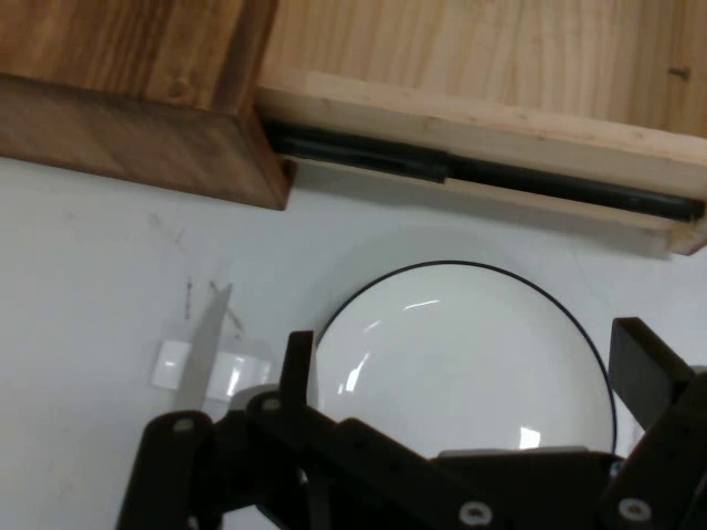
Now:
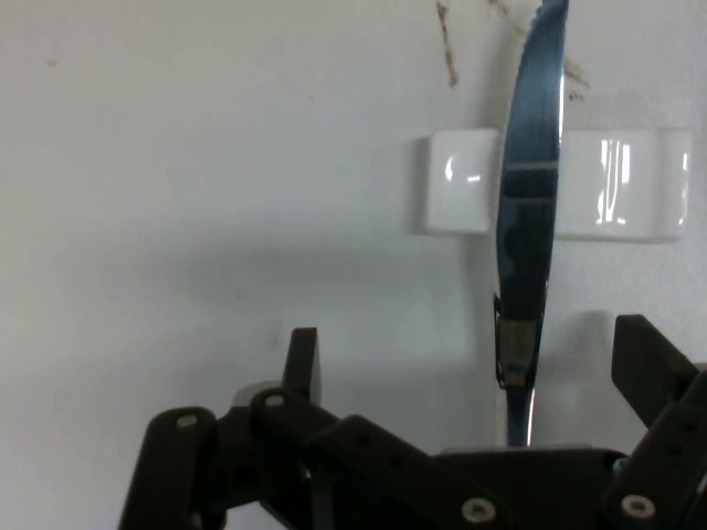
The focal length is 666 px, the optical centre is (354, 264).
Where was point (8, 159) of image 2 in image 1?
out of view
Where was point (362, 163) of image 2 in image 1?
[133, 347]
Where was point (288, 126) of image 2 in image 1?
[103, 321]
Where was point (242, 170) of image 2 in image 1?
[72, 338]
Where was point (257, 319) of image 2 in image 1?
[56, 417]
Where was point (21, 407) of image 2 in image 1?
out of view
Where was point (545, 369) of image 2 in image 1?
hidden
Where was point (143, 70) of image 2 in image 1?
[39, 278]
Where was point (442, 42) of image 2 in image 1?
[186, 298]
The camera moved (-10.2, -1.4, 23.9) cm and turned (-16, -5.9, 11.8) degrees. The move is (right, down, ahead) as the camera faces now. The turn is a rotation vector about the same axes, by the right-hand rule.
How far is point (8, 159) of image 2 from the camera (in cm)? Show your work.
Match in image 1: out of view, so can't triangulate
Depth by eye ≈ 24.6 cm
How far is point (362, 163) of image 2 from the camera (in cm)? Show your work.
Match in image 1: (133, 347)
Lens distortion: small
With the camera's turn undone = (133, 347) rotated by (16, 5.9, -11.8) degrees = (209, 197)
Parallax in x = 209 - 362 = -153 px
Pixels from centre = 209 - 354 = -145 px
Depth = (focal length · move right - pixels from centre · move ahead) / parallax = (666 · (-10.2) - (-145) · 23.9) / (-153) = (-6793.2 - (-3465.5)) / (-153) = -3327.7 / (-153) = 21.7 cm
